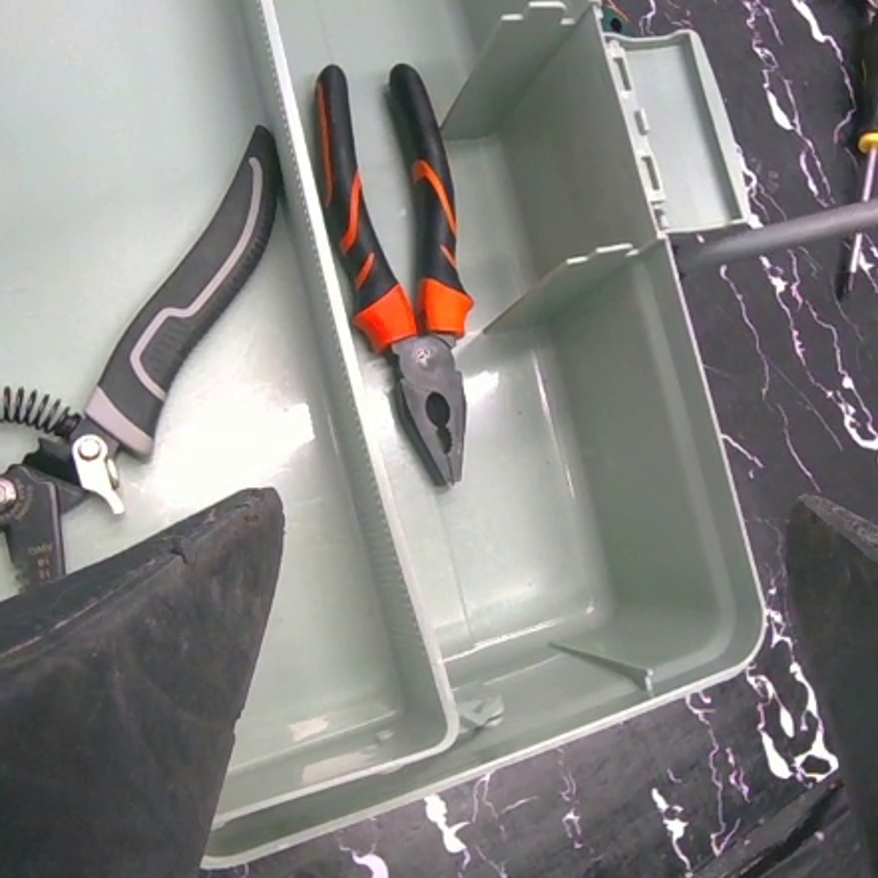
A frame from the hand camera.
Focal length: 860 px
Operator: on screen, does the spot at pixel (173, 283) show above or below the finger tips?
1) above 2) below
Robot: 1
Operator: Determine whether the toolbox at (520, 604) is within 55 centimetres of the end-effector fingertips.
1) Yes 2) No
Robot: 1
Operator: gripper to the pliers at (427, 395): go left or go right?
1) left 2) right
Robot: 1
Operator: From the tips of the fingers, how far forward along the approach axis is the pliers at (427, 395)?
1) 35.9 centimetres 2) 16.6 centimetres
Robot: 2
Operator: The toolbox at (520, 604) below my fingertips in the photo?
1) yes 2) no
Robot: 1
